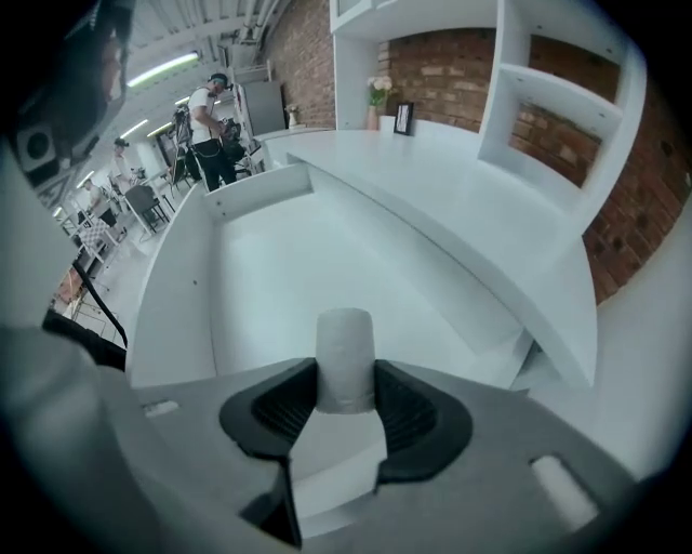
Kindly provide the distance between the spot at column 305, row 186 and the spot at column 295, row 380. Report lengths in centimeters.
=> 45
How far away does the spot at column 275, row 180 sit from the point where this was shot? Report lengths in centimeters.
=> 35
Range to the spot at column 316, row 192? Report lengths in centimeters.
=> 38
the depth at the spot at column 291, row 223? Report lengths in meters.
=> 0.31
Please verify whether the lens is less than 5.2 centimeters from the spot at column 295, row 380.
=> no
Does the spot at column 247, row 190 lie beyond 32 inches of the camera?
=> no
